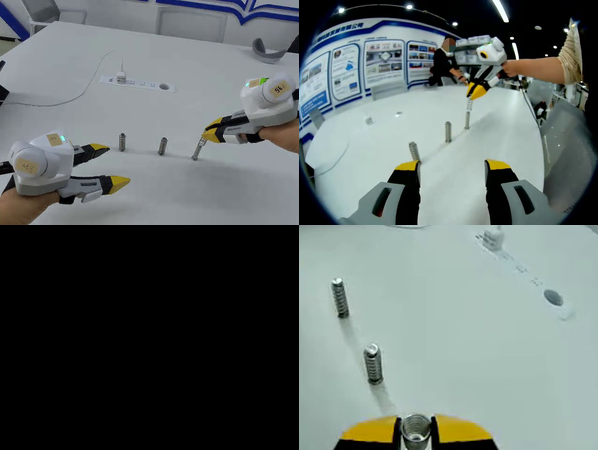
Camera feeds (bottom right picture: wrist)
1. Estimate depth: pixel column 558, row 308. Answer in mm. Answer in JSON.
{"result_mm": 377}
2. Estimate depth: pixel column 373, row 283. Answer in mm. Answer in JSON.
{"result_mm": 336}
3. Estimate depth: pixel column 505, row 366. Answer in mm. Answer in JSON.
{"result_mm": 286}
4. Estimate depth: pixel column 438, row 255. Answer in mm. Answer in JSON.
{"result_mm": 411}
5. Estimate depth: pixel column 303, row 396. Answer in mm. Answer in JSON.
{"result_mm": 211}
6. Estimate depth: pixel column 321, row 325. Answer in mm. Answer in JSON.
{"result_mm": 272}
